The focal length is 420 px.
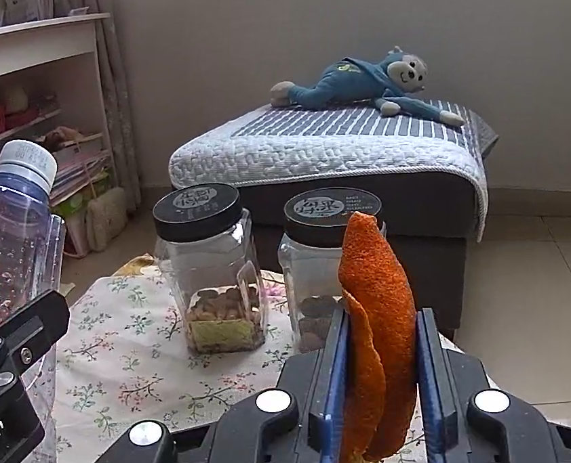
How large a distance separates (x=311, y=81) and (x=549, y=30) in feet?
2.348

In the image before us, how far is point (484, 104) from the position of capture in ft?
3.491

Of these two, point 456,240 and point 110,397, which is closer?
point 110,397

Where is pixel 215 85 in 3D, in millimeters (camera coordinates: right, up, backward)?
(-237, 457, -1275)

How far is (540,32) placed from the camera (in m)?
0.916

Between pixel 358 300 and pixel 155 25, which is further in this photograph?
pixel 155 25

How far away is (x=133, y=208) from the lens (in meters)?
1.460

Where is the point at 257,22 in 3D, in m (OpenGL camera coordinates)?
(-0.111, 0.616, -1.145)

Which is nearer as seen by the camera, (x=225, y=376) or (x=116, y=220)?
(x=225, y=376)

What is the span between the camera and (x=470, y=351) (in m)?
0.721

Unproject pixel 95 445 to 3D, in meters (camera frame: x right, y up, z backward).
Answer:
(-0.199, -0.205, -0.345)

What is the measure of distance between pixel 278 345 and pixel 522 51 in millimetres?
1044

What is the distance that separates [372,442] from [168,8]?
1408 millimetres

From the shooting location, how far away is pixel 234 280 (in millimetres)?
415

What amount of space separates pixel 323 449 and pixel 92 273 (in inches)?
50.31

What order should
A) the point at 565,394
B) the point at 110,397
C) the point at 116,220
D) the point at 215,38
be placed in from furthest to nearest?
the point at 116,220 > the point at 215,38 > the point at 565,394 > the point at 110,397

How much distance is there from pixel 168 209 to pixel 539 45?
1.088 m

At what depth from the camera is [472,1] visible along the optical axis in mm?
942

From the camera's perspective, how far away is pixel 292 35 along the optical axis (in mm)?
1136

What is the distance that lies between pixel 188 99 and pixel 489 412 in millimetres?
1390

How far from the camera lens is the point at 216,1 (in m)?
1.147

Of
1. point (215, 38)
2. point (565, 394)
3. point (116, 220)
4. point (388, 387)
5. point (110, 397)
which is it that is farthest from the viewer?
point (116, 220)

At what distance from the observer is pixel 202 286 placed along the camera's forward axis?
0.414 metres
